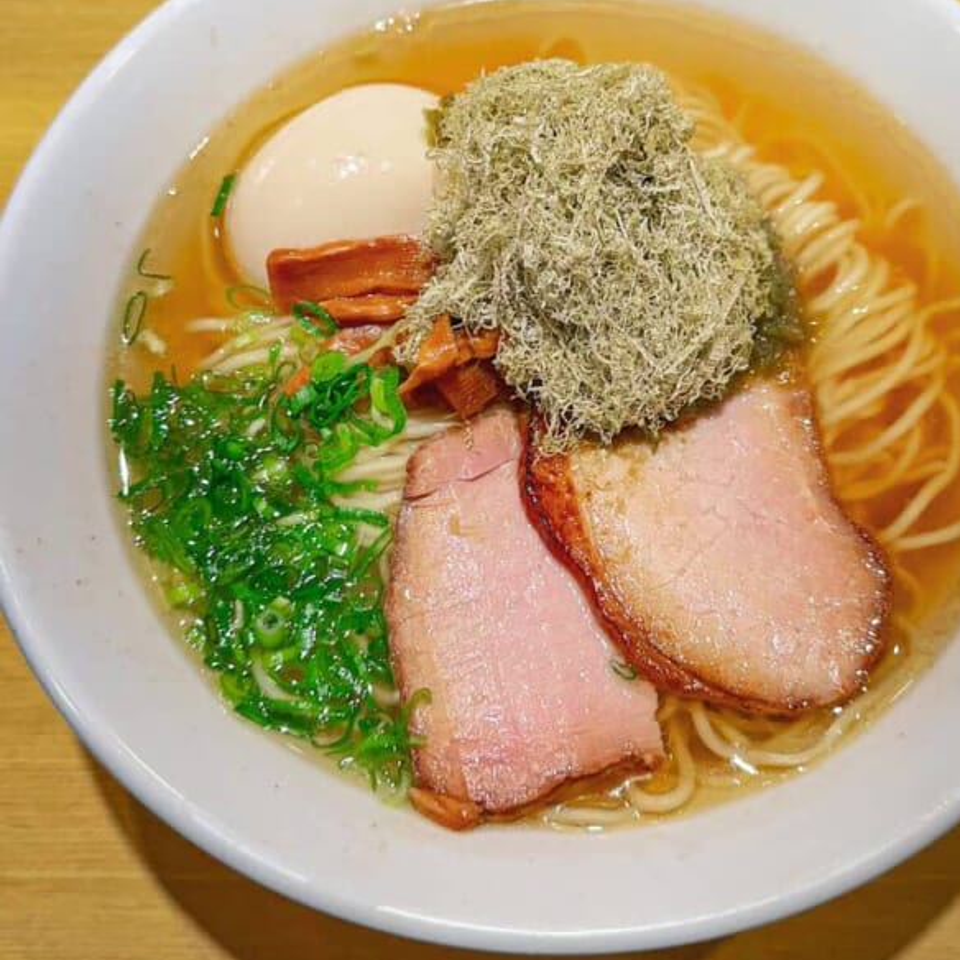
Question: Estimate the true distance between the soft boiled egg at (336, 175) and the chashu pork slice at (502, 638). Tell me briefly.
Answer: Somewhere around 3.9 inches.

Question: Which has more distance from the camera: the surface at (326, 500) or the surface at (625, 17)? Answer in a sentence.
Answer: I'd go with the surface at (625, 17).

Question: Tell me how far into the scene the soft boiled egg at (336, 175) sits, measured from the camera. Tell me briefly.
Answer: About 12.9 inches from the camera.

Question: Report the depth value at the chashu pork slice at (502, 638). Tell me briefly.
Answer: Somewhere near 11.6 inches.

Question: Determine whether the surface at (194, 367) is positioned at a distance of less than 6 inches from the camera. (yes/no)
Answer: no

Question: camera to the surface at (645, 281) distance pls
Tell me briefly.
Answer: 11.9 inches or so.

